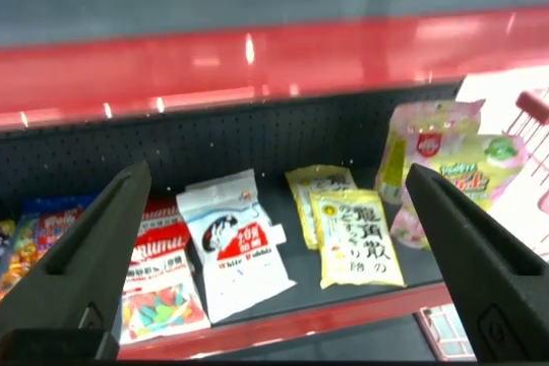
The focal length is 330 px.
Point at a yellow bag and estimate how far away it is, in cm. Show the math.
Location: (356, 248)
Opposite edges: (319, 243), (388, 235)
Size in pixels = √((388 - 319)² + (243 - 235)²) = 69 px
Real size ≈ 12.3 cm
Depth = focal length × real size / size in pixels = 330 × 12.3 / 69 = 58.8 cm
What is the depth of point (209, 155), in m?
0.637
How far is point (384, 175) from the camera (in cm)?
61.2
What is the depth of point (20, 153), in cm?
55.7
